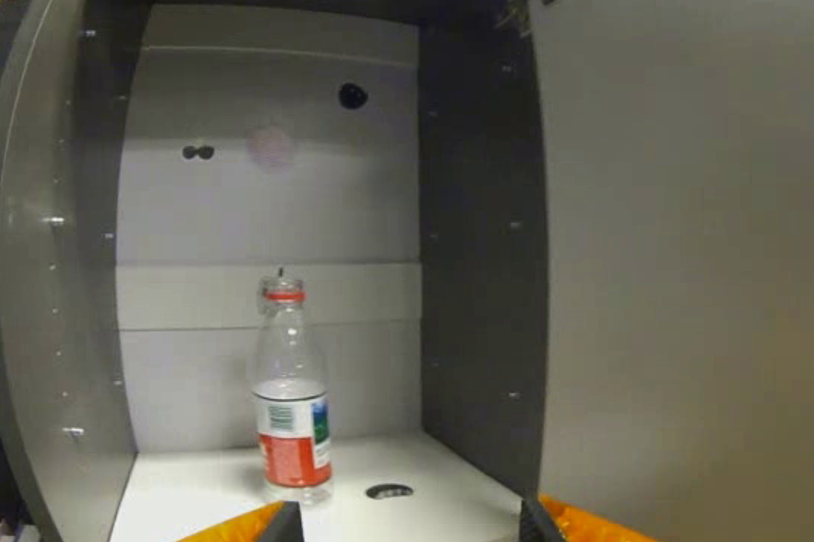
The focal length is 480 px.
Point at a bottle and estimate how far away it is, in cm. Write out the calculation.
Position in the image: (290, 366)
Edge pixels: (252, 388), (326, 384)
Size in the image = √((326 − 252)² + (388 − 384)²) = 74 px
Physical size ≈ 6.1 cm
Depth = focal length × physical size ÷ size in the image = 480 × 6.1 ÷ 74 = 39.6 cm
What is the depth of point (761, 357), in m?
0.183
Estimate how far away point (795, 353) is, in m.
0.165
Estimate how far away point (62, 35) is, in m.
0.214
